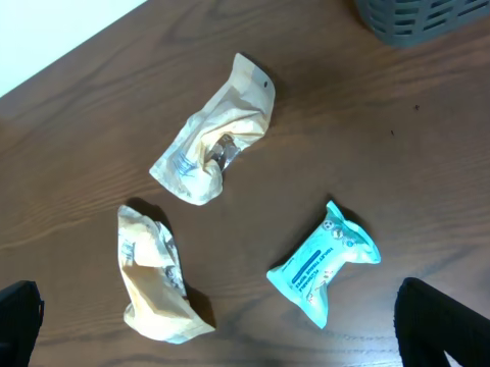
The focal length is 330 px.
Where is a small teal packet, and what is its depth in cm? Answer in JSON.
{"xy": [324, 266], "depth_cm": 36.0}
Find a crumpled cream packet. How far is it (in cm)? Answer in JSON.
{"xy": [210, 143], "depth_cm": 44.6}
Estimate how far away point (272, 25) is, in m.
0.482
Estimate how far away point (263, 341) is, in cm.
42.2
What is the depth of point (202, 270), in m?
0.473
